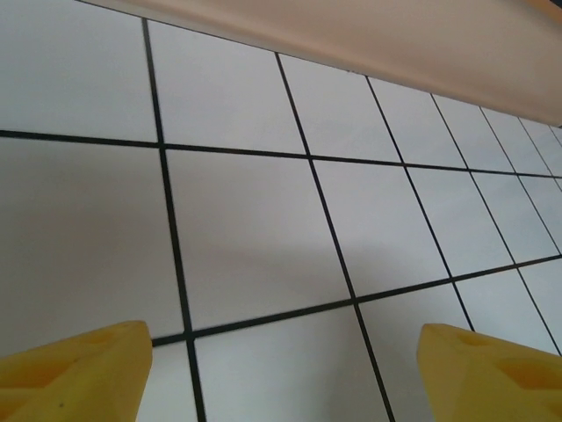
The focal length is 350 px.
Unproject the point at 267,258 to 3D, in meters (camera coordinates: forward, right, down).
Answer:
(0.190, -0.007, 0.025)

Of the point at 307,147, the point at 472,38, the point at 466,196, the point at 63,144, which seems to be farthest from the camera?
the point at 472,38

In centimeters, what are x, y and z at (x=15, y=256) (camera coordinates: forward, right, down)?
(13.5, -10.4, 1.7)

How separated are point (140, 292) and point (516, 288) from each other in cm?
30.3

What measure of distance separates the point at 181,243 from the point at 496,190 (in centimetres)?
33.4

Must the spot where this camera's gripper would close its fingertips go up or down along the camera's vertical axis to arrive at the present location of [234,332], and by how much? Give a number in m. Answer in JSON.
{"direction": "down", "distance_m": 0.022}

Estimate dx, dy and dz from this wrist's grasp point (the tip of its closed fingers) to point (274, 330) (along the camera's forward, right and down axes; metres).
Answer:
(0.081, -0.004, 0.025)

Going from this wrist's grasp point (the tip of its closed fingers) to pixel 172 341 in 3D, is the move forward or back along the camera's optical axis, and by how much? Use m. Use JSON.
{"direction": "forward", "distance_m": 0.056}

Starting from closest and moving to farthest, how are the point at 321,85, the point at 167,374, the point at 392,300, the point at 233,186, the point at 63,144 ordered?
the point at 167,374
the point at 63,144
the point at 233,186
the point at 392,300
the point at 321,85

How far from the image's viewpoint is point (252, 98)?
239 millimetres

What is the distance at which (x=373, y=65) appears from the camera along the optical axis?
1.155 ft

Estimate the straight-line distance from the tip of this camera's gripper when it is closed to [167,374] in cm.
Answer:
7.6

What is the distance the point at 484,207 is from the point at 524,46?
21.6cm

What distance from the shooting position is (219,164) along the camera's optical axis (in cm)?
20.2

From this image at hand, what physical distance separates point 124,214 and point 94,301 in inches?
1.62

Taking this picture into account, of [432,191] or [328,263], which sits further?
[432,191]

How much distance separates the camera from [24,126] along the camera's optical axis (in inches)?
6.22

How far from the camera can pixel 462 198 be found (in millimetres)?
317

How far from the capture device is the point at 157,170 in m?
0.181

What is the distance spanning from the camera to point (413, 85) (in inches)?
15.18

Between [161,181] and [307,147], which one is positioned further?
[307,147]

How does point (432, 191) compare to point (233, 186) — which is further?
point (432, 191)

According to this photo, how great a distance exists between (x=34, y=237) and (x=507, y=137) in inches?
19.50

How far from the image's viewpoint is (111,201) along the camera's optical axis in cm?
16.3

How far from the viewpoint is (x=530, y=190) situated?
15.72 inches

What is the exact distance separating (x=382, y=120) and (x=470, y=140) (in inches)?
5.35

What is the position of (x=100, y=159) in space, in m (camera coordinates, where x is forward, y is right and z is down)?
(0.169, -0.087, -0.026)
